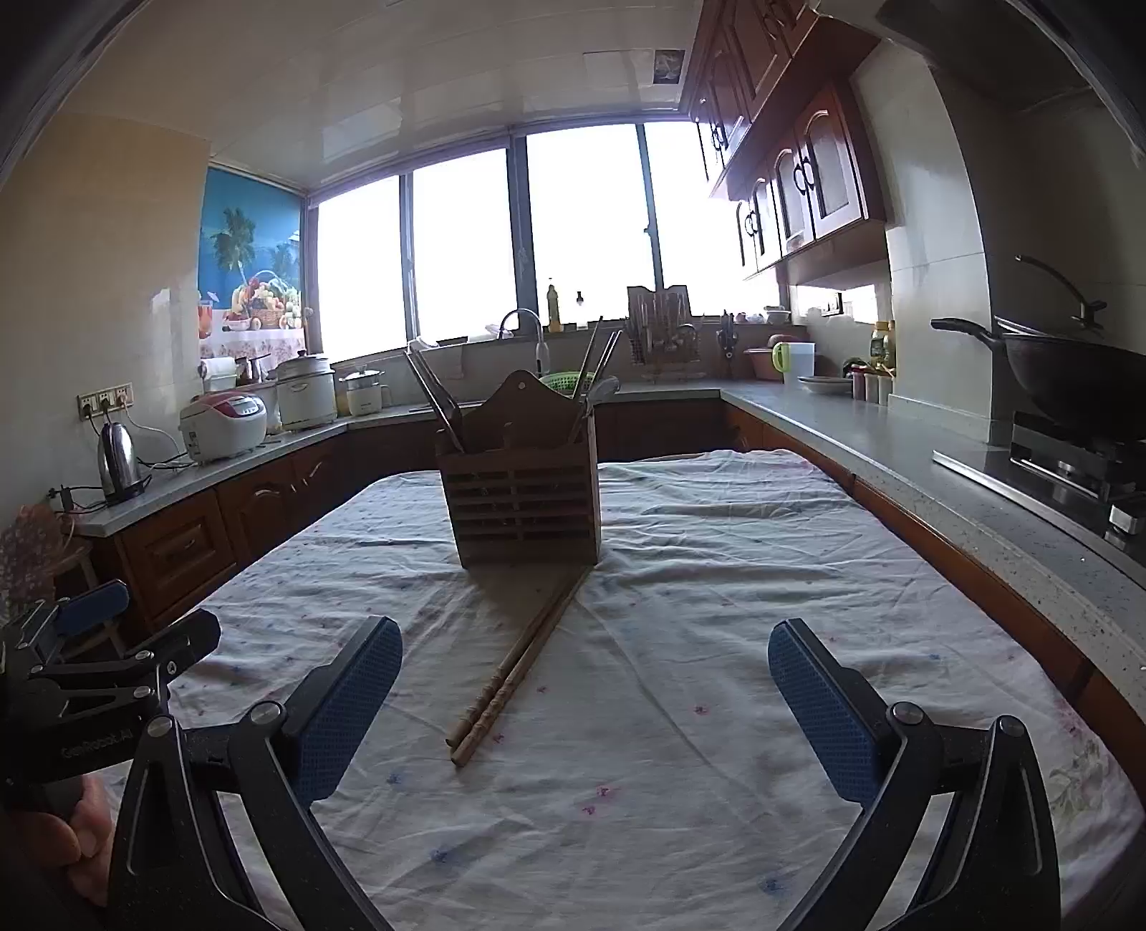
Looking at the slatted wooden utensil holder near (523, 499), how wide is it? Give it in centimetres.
15 cm.
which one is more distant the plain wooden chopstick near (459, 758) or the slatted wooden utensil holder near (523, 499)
The slatted wooden utensil holder.
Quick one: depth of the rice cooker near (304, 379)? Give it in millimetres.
1480 mm.
